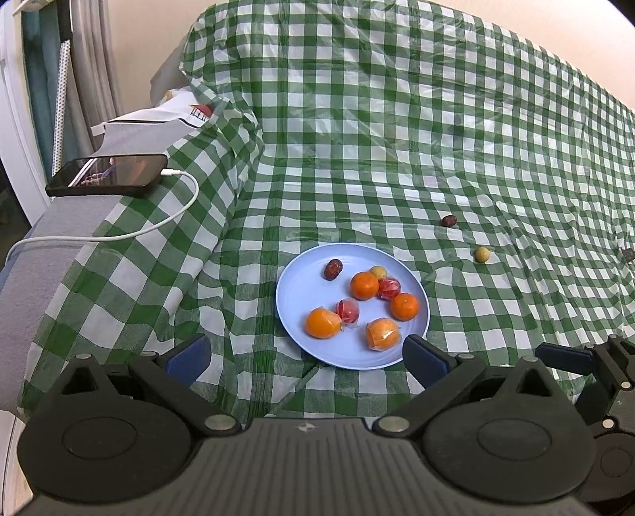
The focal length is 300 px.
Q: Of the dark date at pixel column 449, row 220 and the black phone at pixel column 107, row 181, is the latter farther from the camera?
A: no
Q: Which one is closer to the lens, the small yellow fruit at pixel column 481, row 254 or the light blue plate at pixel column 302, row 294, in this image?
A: light blue plate
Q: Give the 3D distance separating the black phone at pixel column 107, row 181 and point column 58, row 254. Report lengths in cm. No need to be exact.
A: 11
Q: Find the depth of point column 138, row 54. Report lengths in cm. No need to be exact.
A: 63
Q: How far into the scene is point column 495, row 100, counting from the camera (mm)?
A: 543
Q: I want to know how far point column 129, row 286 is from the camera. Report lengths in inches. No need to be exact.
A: 9
